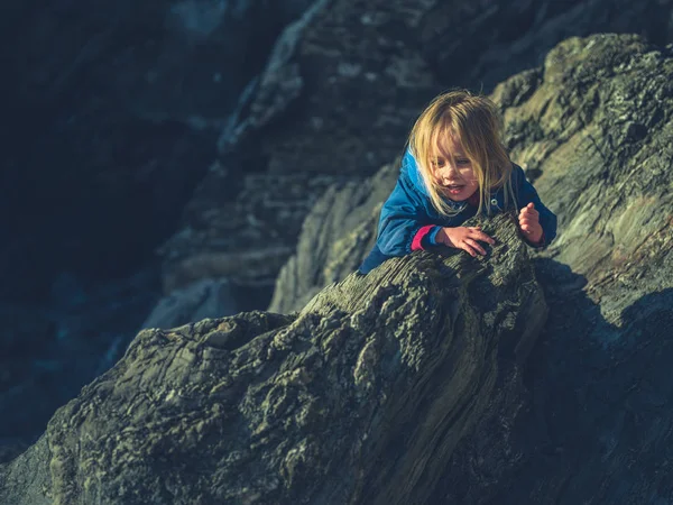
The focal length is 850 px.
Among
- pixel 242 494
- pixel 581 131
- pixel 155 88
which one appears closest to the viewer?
pixel 242 494

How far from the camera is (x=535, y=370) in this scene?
14.1 ft

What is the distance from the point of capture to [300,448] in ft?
11.1

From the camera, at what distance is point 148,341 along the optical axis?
147 inches

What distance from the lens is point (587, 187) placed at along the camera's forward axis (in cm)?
511

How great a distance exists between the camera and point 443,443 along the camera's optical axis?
12.5ft

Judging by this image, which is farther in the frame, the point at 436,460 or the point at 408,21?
the point at 408,21

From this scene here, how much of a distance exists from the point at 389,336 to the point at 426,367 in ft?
0.70

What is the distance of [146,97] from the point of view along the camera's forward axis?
7.82 m

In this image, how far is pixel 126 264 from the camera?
8.36 metres

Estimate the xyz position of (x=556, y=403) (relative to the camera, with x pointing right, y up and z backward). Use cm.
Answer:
(110, -75, -423)

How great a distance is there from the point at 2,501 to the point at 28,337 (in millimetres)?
3629

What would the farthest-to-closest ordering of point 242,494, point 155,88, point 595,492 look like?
point 155,88
point 595,492
point 242,494

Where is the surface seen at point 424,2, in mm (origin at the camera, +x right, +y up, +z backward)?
(826, 2341, -7945)

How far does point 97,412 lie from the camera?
3566 mm

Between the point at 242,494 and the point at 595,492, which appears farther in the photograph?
the point at 595,492

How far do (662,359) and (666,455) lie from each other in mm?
473

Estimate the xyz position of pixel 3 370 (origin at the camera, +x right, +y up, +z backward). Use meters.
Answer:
(-2.76, -0.98, -7.04)

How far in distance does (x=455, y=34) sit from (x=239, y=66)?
2.11 meters

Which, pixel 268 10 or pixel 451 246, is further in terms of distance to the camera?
pixel 268 10

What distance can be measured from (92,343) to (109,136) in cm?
188

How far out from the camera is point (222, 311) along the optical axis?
7.61 metres

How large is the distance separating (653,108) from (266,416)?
308cm
